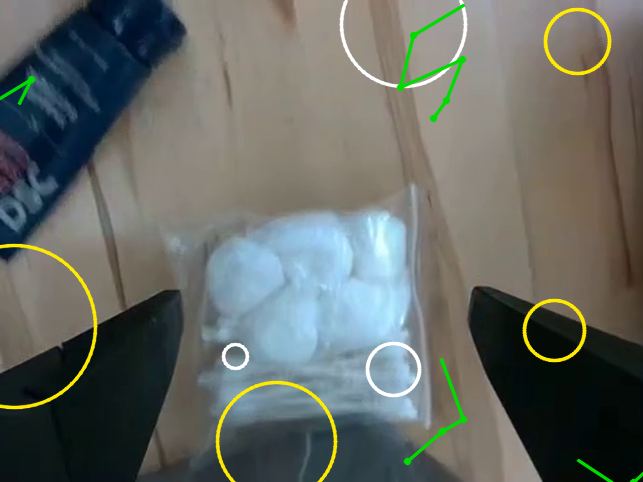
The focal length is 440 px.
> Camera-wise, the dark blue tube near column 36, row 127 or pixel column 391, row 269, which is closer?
dark blue tube near column 36, row 127
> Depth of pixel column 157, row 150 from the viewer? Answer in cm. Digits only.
15.8
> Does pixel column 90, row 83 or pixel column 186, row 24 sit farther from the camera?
pixel column 186, row 24
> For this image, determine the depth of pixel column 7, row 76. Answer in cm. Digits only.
13.1
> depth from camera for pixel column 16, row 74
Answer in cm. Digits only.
13.1
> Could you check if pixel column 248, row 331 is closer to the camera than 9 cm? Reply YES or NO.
NO
